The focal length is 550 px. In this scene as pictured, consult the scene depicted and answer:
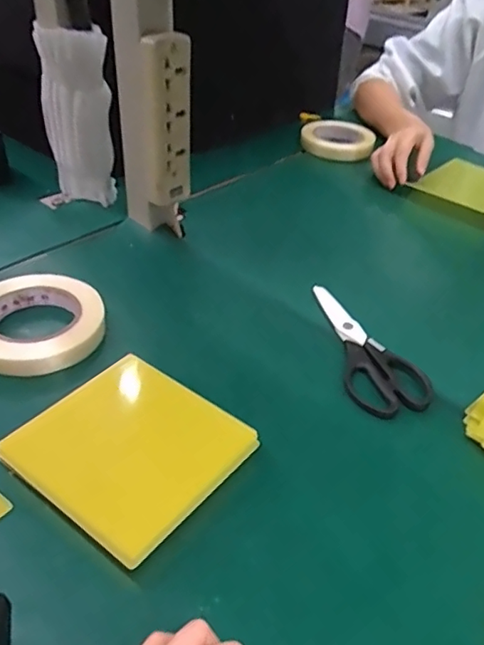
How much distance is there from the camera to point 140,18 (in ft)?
1.72

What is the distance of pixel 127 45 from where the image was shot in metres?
0.56

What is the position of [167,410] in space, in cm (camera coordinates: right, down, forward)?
(-5.8, 7.0, 43.5)

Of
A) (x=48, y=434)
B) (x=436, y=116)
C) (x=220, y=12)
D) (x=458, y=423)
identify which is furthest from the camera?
(x=436, y=116)

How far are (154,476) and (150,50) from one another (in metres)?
0.39

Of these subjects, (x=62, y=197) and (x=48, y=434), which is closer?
(x=48, y=434)

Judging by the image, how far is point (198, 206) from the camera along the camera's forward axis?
0.72m

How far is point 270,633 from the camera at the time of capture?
0.33m

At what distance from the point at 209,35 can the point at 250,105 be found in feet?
0.52

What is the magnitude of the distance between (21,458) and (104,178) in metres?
0.41

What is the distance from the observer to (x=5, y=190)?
0.72 m

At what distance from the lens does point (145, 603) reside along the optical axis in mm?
342

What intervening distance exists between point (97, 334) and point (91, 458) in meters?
0.12

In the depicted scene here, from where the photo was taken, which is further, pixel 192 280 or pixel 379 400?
pixel 192 280

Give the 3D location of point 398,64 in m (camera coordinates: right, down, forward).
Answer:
(0.279, -0.458, 0.999)

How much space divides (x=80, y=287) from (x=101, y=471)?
7.81 inches

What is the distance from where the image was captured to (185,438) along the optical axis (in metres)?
0.43

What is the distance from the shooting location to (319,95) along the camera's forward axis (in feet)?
3.54

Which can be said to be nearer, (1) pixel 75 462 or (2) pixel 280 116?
(1) pixel 75 462

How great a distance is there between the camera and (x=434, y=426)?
1.510 feet

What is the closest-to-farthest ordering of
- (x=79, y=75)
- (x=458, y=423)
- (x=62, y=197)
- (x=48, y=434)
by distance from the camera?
(x=48, y=434)
(x=458, y=423)
(x=79, y=75)
(x=62, y=197)

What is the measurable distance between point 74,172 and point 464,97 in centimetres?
70.6

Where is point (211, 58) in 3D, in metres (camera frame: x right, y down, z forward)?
(-0.045, -0.407, 0.883)
